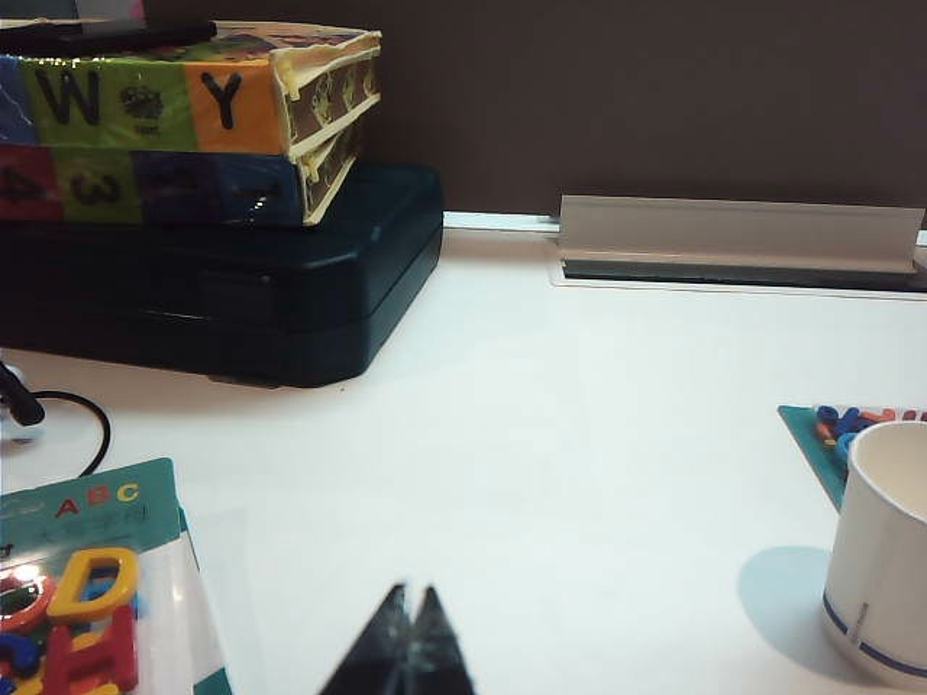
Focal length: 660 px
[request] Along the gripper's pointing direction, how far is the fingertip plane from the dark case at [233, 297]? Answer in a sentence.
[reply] Moving straight along its axis, the tool tip reaches the level of the dark case at [233, 297] after 309 millimetres.
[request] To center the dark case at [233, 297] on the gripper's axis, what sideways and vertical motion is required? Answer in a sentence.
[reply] The alignment correction needed for the dark case at [233, 297] in the tool frame is 145 millimetres left and 91 millimetres down.
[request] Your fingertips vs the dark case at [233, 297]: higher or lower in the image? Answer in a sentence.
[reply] In the image, the fingertips appear lower than the dark case at [233, 297].
